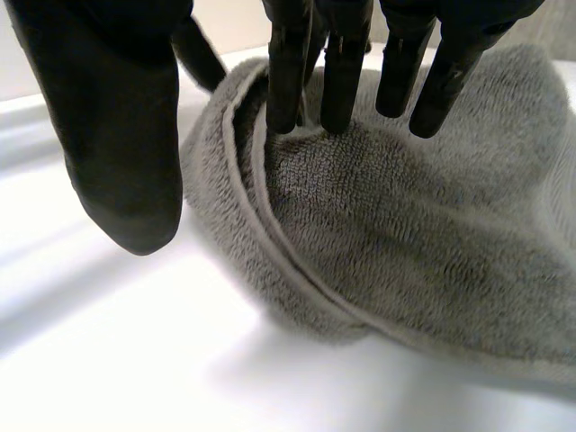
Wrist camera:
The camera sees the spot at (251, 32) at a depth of 0.85 m.
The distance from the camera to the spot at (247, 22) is 0.82 m.
